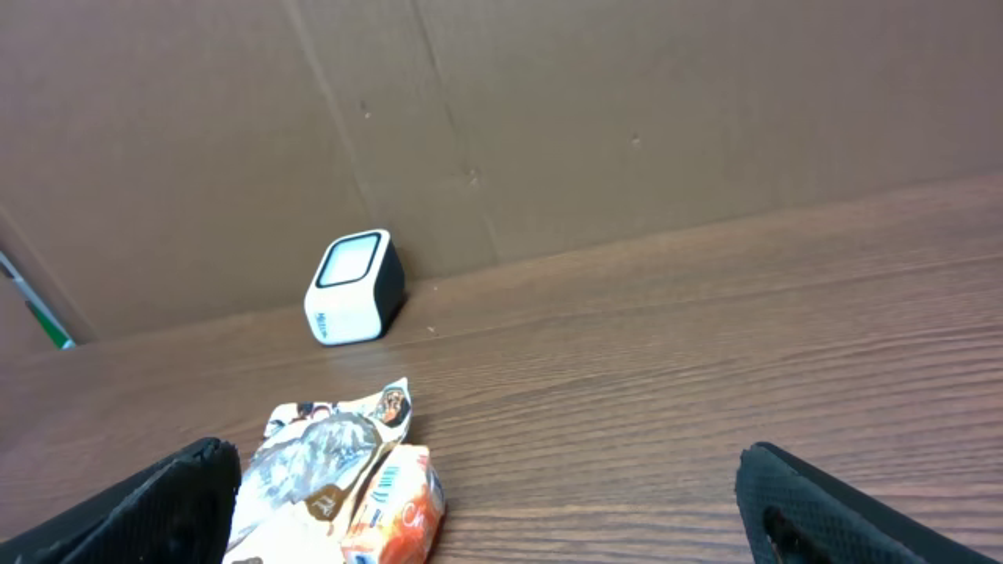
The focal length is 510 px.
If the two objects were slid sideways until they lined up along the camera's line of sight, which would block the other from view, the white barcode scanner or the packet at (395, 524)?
the packet
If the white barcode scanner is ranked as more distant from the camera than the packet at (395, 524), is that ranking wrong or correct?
correct
